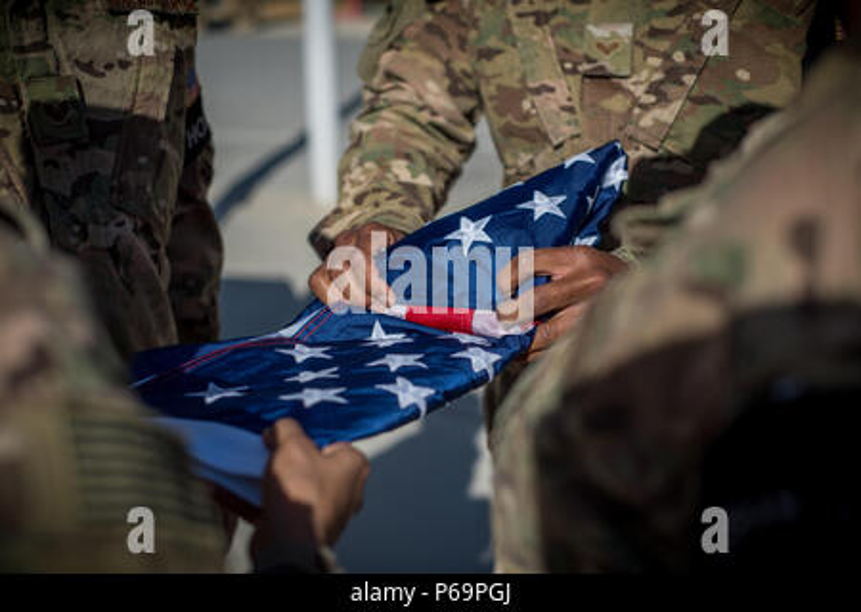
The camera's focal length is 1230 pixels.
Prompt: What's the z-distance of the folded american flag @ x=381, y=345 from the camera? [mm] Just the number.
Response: 1079

